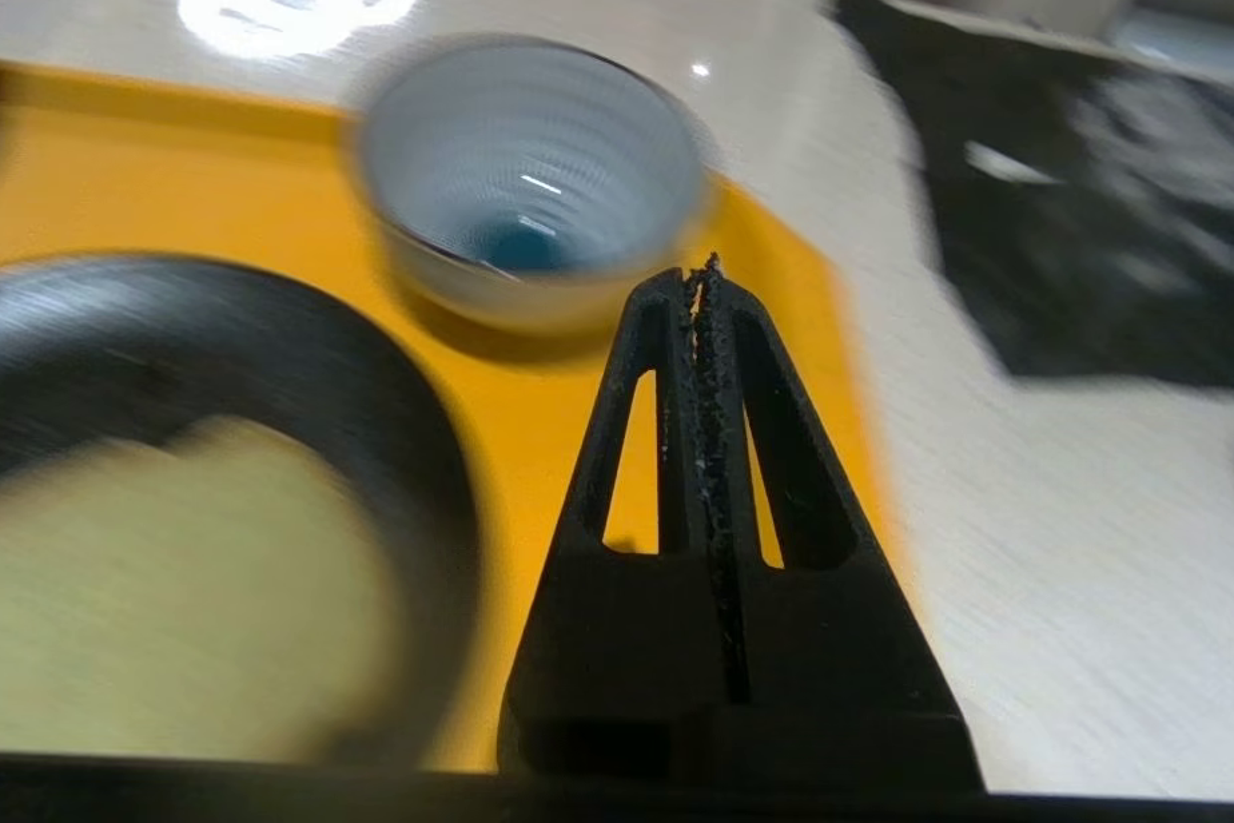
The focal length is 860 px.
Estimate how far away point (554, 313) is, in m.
0.26
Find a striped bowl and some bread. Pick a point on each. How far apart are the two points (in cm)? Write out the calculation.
Striped bowl: pixel (532, 174), depth ≈ 31.6 cm
Bread: pixel (82, 584), depth ≈ 20.1 cm
Difference in the image plane ≈ 15.3 cm
Depth difference = 31.6 − 20.1 = 11.5 cm
Distance = √(difference in the image plane² + depth difference²) = √(15.3² + 11.5²) = 19.1 cm
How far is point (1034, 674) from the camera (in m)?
0.26
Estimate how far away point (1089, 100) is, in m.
0.48
